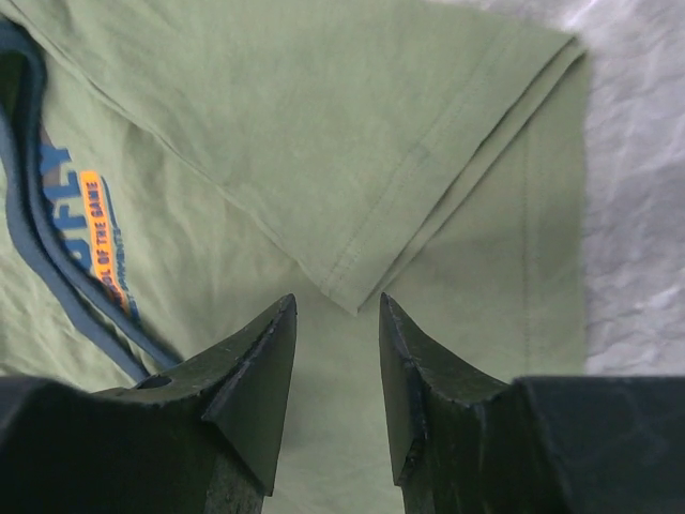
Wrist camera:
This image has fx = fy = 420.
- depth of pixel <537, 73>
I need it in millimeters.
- roughly 167mm
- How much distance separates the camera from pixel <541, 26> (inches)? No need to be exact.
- roughly 7in
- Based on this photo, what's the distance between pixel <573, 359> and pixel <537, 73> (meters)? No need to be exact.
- roughly 0.13m
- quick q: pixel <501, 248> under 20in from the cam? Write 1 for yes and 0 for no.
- 1
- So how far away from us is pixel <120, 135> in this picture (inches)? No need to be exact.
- roughly 9in
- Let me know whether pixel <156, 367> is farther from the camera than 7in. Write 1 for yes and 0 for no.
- 1
